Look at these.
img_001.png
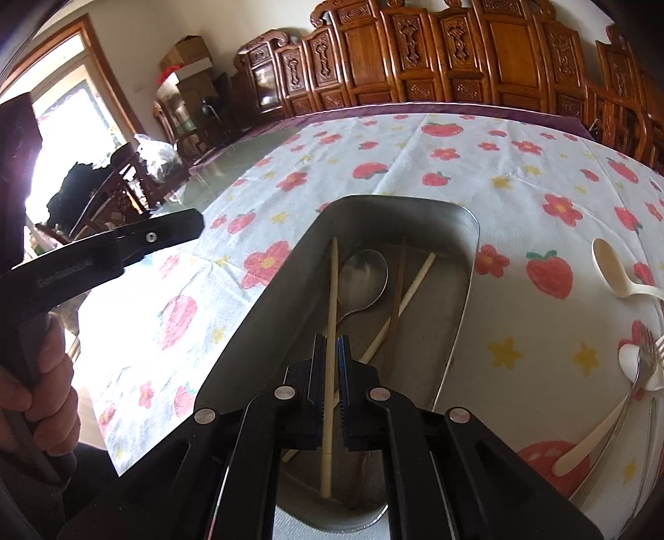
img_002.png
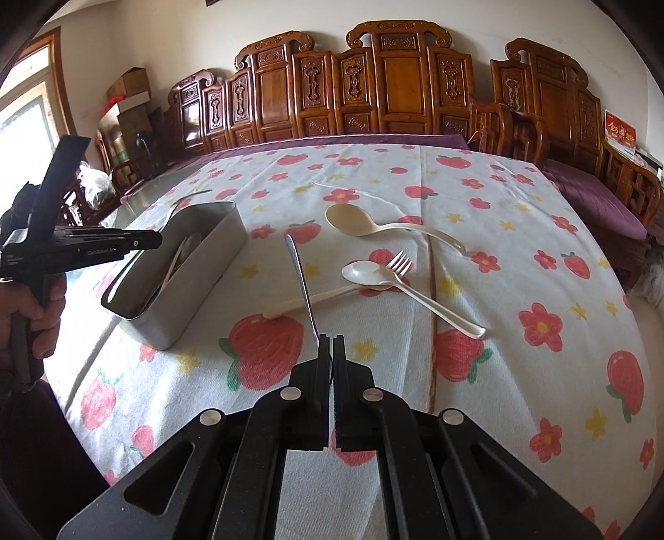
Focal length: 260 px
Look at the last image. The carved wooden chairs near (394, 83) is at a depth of 928 millimetres.
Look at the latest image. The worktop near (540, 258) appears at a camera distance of 237 millimetres.
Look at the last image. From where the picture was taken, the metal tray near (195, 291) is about 249 millimetres away.
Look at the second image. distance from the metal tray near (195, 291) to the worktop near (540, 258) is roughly 407 millimetres
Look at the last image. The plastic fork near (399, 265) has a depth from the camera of 241 millimetres.
